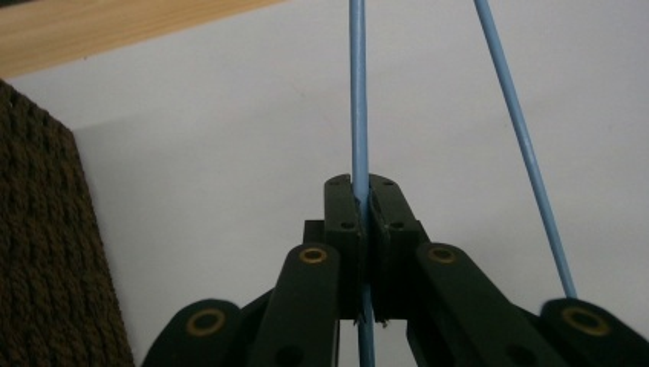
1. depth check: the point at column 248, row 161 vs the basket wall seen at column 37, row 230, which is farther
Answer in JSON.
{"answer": "point at column 248, row 161"}
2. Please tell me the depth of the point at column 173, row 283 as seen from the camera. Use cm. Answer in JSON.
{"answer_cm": 21.5}
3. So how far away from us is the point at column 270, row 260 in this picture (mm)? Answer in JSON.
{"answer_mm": 224}
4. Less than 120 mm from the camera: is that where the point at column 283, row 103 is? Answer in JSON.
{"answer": false}
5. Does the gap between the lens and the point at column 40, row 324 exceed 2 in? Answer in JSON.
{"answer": true}
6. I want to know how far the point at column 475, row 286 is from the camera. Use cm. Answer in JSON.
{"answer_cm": 6.2}
